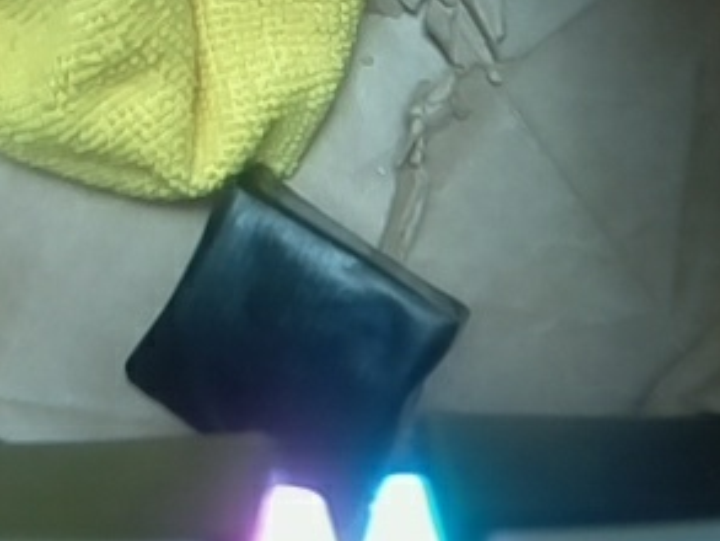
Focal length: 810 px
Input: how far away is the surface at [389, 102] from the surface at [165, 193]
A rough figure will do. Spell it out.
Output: Forty-five millimetres
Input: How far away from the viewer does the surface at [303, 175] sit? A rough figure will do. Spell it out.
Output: One hundred fifty-two millimetres
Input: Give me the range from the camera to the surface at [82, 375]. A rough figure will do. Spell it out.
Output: One hundred fifty-three millimetres
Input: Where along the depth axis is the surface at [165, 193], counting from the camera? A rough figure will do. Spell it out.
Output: One hundred thirty-nine millimetres
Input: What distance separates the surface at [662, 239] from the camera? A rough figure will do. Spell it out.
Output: One hundred fifty-seven millimetres
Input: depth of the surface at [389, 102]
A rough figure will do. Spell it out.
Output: One hundred fifty-one millimetres
